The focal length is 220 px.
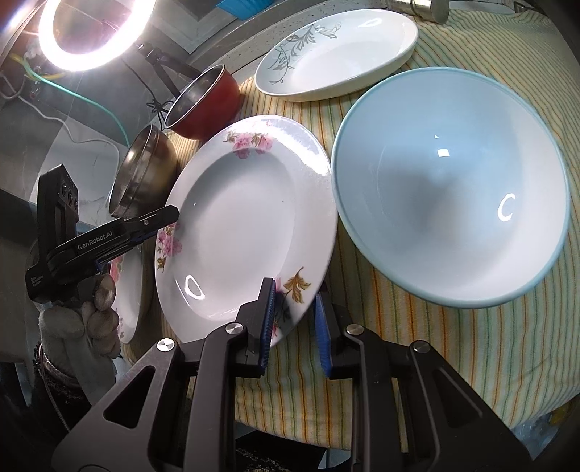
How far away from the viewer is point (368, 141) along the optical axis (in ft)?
0.31

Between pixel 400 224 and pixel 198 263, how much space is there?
6.74 inches

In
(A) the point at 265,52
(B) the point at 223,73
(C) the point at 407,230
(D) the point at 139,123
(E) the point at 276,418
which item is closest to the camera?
(C) the point at 407,230

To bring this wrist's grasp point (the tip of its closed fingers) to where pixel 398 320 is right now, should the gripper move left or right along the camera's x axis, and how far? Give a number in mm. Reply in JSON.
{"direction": "right", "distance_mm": 60}

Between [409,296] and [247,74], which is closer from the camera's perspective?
[409,296]

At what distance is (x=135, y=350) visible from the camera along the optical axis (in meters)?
0.26

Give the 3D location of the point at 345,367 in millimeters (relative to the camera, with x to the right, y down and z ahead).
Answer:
(18, 47, 64)

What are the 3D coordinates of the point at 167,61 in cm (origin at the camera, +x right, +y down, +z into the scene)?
(-22.3, -30.2, 26.8)

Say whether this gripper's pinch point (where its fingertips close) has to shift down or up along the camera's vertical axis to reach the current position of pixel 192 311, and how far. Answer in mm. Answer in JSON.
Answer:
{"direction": "down", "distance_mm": 33}

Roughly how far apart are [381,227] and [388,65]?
0.419 feet

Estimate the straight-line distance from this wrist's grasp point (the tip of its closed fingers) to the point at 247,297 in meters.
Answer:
0.04

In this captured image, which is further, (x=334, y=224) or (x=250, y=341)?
(x=334, y=224)

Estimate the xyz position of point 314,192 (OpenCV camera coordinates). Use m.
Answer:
(0.014, -0.021, 0.128)

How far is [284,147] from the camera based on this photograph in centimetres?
15.1

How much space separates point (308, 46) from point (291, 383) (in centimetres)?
35.6

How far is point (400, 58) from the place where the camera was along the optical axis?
116mm

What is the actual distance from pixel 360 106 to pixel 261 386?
19.3 centimetres

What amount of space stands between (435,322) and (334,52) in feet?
0.92

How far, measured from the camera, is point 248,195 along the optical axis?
0.590 ft

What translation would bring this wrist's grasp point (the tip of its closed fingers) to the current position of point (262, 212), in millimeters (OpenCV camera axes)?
(-23, -49, 37)

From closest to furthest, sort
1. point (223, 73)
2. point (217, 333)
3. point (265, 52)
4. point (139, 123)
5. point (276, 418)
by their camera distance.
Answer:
point (217, 333), point (276, 418), point (223, 73), point (265, 52), point (139, 123)

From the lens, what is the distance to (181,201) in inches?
8.52

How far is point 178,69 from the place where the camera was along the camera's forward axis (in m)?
0.29

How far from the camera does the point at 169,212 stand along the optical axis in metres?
0.20

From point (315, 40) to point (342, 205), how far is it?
0.27 meters

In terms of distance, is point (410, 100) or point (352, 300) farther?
point (352, 300)

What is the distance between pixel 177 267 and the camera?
0.20 m
